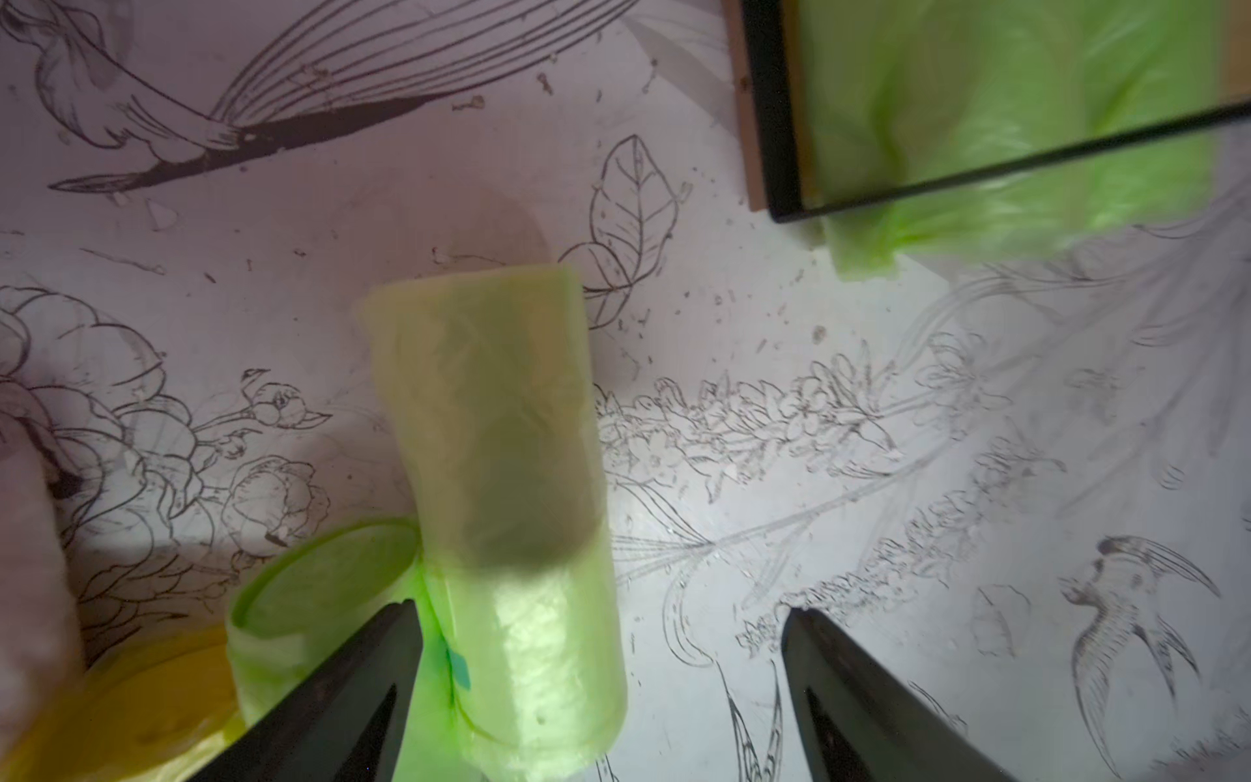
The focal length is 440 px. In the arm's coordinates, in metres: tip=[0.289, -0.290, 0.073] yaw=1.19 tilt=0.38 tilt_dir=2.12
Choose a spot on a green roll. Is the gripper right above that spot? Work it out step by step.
Green roll: at (479, 340)
Going straight down, the gripper lands at: (589, 579)
Error right in the picture ~ -0.025 m
Error up in the picture ~ 0.059 m
Picture right, in the arm's axes = (cos(yaw), sin(yaw)) = (cos(1.19), sin(1.19)) = (0.372, 0.928)
Picture up, in the arm's axes = (-sin(yaw), cos(yaw)) = (-0.928, 0.372)
Move = error right * picture right + error up * picture up = -0.025 * (0.372, 0.928) + 0.059 * (-0.928, 0.372) = (-0.064, -0.001) m
Target = tip + move = (0.289, -0.290) + (-0.064, -0.001) = (0.225, -0.291) m
Distance to move = sqrt((-0.064)**2 + (-0.001)**2) = 0.064 m
Lined up (within 0.02 m)? 0.064 >= 0.02, so no
